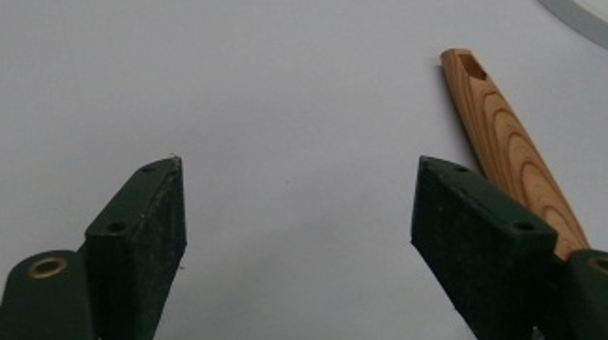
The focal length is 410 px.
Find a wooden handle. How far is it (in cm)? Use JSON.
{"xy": [509, 159], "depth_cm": 15.2}
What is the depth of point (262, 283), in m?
0.137
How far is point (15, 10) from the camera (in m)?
0.218
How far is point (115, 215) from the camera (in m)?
0.074
